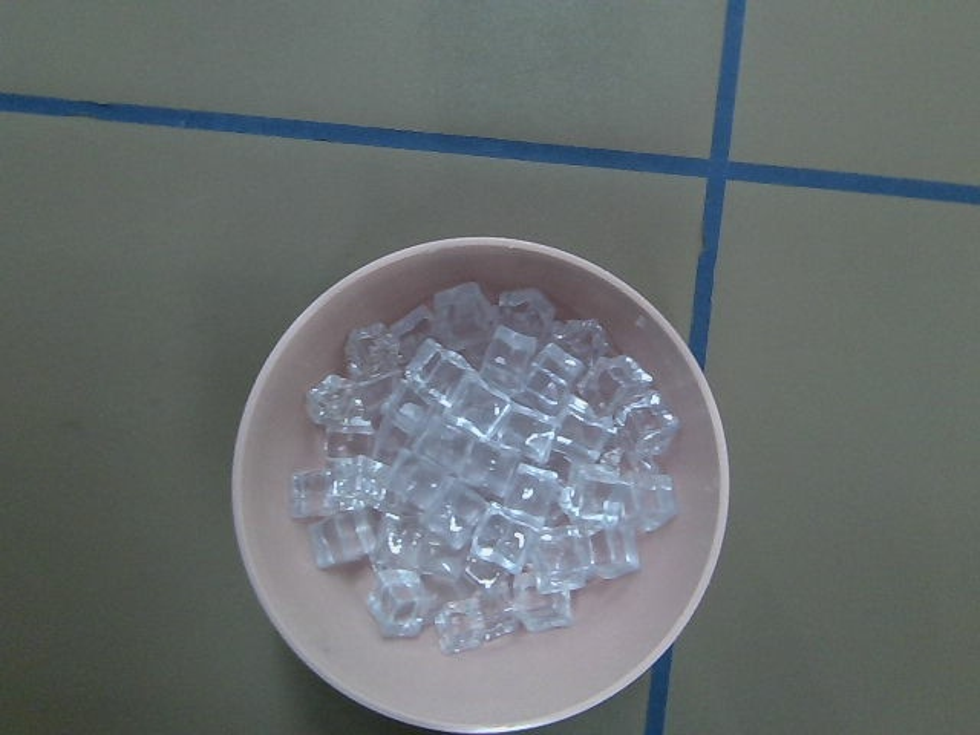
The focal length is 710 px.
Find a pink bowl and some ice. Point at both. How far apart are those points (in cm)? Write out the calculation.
Pink bowl: pixel (525, 680), depth ~ 31.6 cm
Ice: pixel (395, 601), depth ~ 33.5 cm
Offset across the image ~ 6.7 cm
Depth offset = 33.5 - 31.6 = 1.9 cm
Straight-line distance = sqrt(offset across the image**2 + depth offset**2) = sqrt(6.7**2 + 1.9**2) = 7.0 cm
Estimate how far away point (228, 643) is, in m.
0.388
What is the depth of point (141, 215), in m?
0.386
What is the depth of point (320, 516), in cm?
33.2
